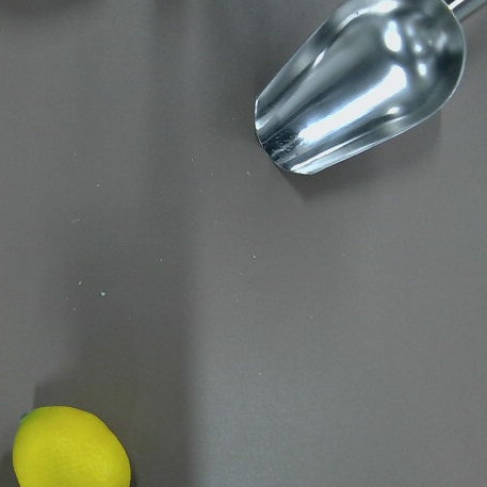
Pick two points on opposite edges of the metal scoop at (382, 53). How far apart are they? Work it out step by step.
Actual size ~ 9.8 cm
Opposite edges: (339, 8), (437, 111)
Size in pixels = sqrt((437 - 339)**2 + (111 - 8)**2) = 142 px
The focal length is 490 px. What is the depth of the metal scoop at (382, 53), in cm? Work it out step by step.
Distance from the camera = focal length * actual size / size in pixels = 490 * 9.8 / 142 = 33.8 cm
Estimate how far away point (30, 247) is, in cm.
38.0
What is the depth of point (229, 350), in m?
0.37
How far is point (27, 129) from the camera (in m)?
0.38
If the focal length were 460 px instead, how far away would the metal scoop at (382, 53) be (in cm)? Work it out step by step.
Distance from the camera = focal length * actual size / size in pixels = 460 * 9.8 / 142 = 31.7 cm
